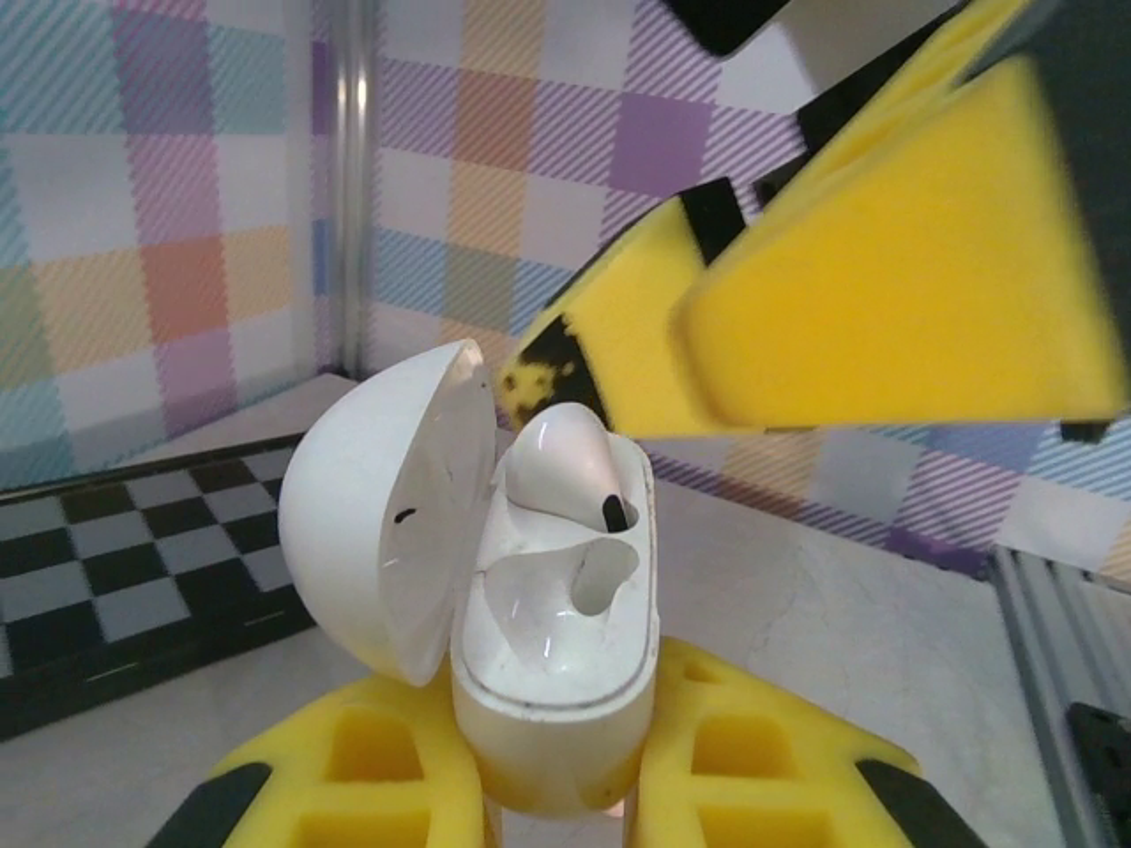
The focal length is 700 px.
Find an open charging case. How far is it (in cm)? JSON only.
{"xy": [557, 709], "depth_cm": 5.9}
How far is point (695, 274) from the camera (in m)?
0.155
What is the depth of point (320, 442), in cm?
6.8
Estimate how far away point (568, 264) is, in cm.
73.1
